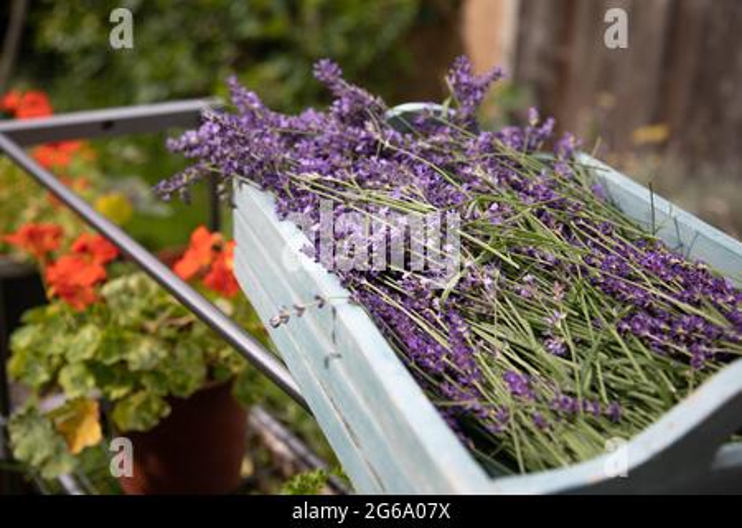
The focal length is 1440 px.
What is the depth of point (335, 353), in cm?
116.5
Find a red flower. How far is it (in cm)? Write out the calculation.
Pixel: (81, 271)
Edge pixels: (61, 297), (104, 238)
Apparent span = sqrt((104 - 61)^2 + (297 - 238)^2) = 73 px
Actual span ≈ 8.6 cm
Distance from the camera = focal length * actual span / apparent span = 1440 * 8.6 / 73 = 169.6 cm
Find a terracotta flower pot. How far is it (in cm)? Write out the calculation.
Pixel: (192, 447)
Edge pixels: (127, 494), (243, 408)
Apparent span = sqrt((243 - 127)^2 + (494 - 408)^2) = 144 px
Actual span ≈ 16.7 cm
Distance from the camera = focal length * actual span / apparent span = 1440 * 16.7 / 144 = 167.0 cm
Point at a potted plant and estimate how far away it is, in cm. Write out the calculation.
Pixel: (134, 370)
Edge pixels: (45, 258), (230, 489)
Apparent span = sqrt((230 - 45)^2 + (489 - 258)^2) = 296 px
Actual span ≈ 34.2 cm
Distance from the camera = focal length * actual span / apparent span = 1440 * 34.2 / 296 = 166.4 cm
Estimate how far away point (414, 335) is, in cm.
116.8
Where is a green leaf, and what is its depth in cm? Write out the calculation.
Pixel: (40, 444)
Edge pixels: (14, 414), (65, 472)
Apparent span = sqrt((65 - 14)^2 + (472 - 414)^2) = 77 px
Actual span ≈ 8.9 cm
Distance from the camera = focal length * actual span / apparent span = 1440 * 8.9 / 77 = 166.4 cm
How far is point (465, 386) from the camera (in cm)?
113.9
